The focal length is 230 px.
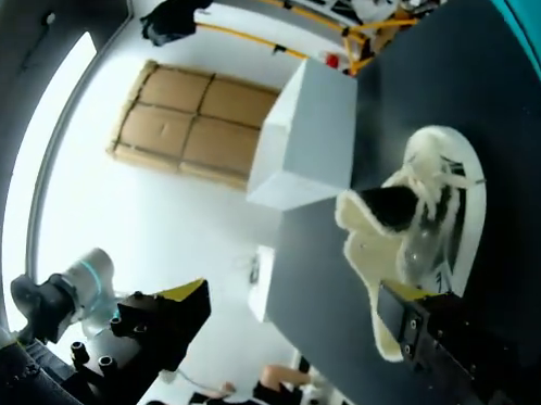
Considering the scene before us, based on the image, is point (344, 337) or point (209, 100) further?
point (209, 100)

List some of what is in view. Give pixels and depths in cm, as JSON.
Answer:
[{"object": "white shoe", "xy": [430, 217], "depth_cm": 15.3}]

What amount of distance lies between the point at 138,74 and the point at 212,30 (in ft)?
2.836

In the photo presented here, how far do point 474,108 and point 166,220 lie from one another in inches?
64.40

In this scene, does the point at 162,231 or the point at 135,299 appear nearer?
the point at 135,299

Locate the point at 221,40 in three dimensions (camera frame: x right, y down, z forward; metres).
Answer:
(-0.501, -1.485, 1.716)

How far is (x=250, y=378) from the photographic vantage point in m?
1.484

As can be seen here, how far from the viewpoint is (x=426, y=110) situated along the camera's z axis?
257mm

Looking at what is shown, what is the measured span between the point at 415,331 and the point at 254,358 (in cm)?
188.6

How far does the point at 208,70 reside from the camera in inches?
60.10

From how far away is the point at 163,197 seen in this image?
149.1 centimetres

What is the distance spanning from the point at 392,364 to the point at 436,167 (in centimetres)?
24.2

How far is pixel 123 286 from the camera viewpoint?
4.358 ft

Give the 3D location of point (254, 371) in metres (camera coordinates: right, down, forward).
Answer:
(-0.169, 1.370, 1.501)

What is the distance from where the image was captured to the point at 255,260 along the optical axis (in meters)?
1.565

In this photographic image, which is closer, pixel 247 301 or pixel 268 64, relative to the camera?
pixel 247 301

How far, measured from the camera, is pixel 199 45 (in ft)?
5.464

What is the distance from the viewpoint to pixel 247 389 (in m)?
1.461
